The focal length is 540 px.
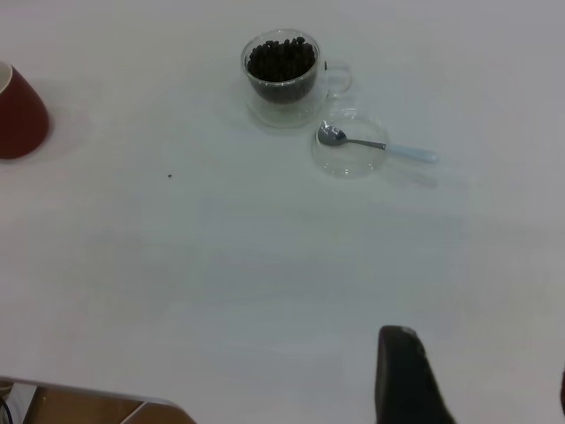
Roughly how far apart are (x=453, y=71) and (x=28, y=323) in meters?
0.539

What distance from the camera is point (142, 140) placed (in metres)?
0.632

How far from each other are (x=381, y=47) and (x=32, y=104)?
42.2 centimetres

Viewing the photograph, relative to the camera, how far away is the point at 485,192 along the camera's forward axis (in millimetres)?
552

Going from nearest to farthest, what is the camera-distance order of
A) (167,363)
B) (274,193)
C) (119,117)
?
(167,363), (274,193), (119,117)

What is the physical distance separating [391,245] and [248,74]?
0.764 ft

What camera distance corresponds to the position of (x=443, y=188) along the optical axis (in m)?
0.558

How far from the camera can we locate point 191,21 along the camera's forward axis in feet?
2.415

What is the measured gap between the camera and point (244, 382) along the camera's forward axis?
47.4cm

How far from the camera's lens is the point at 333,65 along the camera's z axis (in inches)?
26.23

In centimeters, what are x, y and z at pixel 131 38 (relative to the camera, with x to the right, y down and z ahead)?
(-19.9, -24.2, 72.9)

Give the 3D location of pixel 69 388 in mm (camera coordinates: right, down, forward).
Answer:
(-189, 154, 489)

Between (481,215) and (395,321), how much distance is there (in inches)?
5.70

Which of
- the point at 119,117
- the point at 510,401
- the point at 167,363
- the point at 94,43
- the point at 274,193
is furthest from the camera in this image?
the point at 94,43

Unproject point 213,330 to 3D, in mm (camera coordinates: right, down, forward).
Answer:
(-61, 105, 501)

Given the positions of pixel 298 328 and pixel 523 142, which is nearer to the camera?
pixel 298 328

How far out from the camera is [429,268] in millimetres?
513

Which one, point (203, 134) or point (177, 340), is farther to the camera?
point (203, 134)

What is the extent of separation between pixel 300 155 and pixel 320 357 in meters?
0.229

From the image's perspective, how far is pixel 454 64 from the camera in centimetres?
64.7

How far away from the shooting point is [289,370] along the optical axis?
18.72 inches

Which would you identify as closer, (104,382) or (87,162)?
(104,382)

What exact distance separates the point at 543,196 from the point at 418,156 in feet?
0.423
